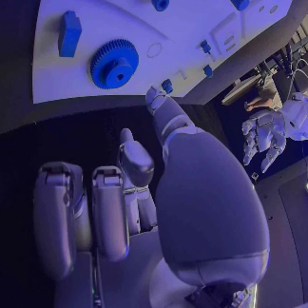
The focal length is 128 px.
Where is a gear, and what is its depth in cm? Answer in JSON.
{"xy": [115, 64], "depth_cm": 12.1}
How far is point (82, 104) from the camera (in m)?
0.167
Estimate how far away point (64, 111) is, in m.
0.149
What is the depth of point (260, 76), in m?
1.149
